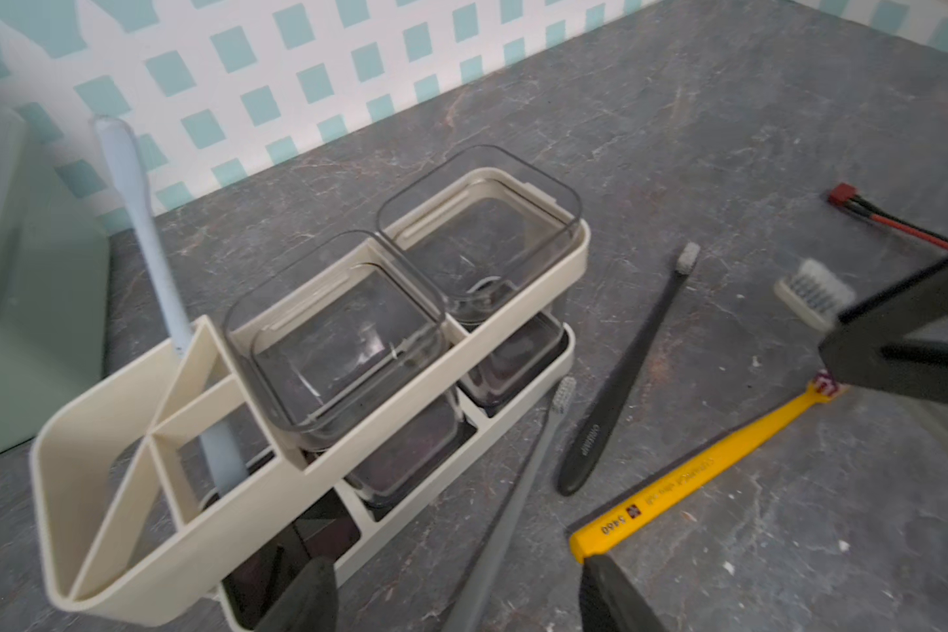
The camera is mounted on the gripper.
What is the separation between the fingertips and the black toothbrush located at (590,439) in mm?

162 millimetres

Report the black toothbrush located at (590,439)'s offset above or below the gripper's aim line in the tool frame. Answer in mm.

67 millimetres down

